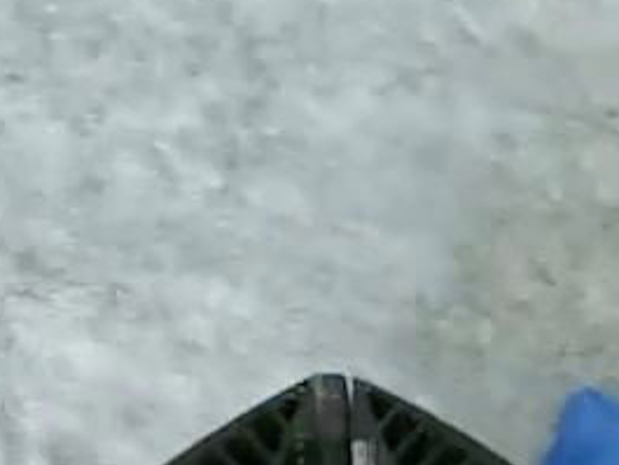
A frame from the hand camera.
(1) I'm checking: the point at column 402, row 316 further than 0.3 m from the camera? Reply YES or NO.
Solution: NO.
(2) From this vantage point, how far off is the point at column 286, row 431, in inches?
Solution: About 4.7 in.
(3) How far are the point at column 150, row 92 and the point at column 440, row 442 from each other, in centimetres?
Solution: About 6.4 cm.
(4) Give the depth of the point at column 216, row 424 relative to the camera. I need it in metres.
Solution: About 0.152 m.
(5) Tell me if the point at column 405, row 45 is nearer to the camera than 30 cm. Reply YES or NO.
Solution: YES.
